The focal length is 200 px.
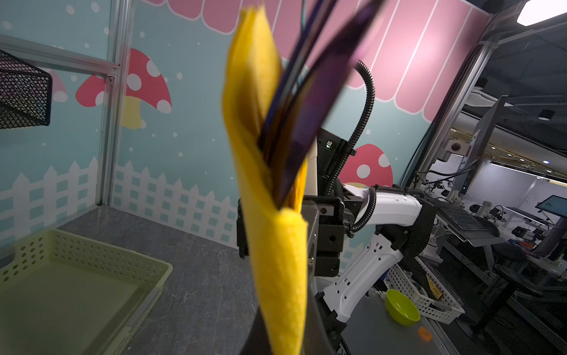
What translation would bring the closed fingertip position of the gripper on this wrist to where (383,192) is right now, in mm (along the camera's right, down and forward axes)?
(177, -15, 270)

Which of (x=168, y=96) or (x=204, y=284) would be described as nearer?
(x=204, y=284)

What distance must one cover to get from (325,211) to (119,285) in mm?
570

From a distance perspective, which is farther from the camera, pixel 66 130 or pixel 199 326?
pixel 66 130

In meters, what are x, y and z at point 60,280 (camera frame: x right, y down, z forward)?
(-0.506, 0.227, 0.441)

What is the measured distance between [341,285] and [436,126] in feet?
1.817

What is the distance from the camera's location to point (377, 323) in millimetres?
643

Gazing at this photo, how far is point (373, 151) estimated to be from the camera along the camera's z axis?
0.675m

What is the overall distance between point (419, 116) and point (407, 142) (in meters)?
0.083

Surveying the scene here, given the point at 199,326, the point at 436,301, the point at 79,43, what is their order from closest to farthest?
the point at 199,326 < the point at 79,43 < the point at 436,301

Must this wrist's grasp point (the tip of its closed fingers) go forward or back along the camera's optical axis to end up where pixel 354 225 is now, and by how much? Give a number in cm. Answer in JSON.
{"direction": "forward", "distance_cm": 21.6}

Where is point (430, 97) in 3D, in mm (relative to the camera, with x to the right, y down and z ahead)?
(455, -220, 629)

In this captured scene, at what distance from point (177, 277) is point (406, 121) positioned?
82.1cm

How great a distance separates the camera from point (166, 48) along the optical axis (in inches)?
23.73

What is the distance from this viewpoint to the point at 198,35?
1.942ft

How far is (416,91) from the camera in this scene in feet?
2.053

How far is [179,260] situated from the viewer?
59.5 centimetres

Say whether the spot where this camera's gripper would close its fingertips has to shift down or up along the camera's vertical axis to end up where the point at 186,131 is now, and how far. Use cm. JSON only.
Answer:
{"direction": "up", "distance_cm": 17.6}

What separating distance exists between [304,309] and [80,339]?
0.560 metres

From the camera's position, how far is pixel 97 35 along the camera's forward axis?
21.20 inches

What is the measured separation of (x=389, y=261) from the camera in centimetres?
43.0

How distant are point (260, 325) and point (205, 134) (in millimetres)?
680

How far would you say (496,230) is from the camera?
2.504 feet

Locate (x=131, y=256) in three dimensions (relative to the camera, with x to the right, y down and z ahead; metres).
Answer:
(-0.371, 0.188, 0.470)

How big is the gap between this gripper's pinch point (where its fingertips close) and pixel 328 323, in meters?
0.429

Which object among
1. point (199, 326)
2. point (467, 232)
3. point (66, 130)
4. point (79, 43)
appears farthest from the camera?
point (467, 232)
